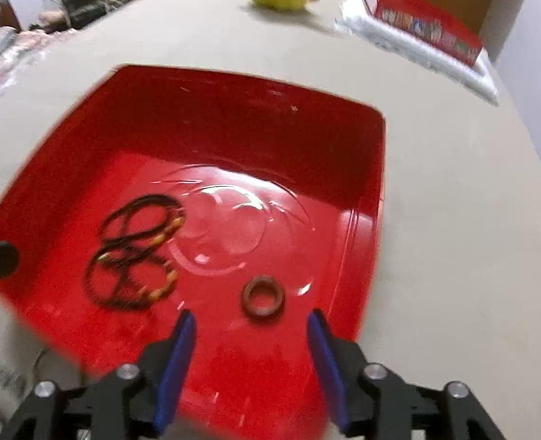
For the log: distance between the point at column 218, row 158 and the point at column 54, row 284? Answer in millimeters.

It comes to 179 millimeters.

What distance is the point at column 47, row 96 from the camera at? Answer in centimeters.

Depth: 31.3 centimeters.

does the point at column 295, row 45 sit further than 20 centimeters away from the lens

Yes

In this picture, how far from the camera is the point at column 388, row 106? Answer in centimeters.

It's 32.5 centimeters away.

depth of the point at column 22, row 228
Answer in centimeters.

It's roughly 17.1 centimeters from the lens.

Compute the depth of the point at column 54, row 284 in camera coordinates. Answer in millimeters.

It's roughly 181 millimeters from the lens.

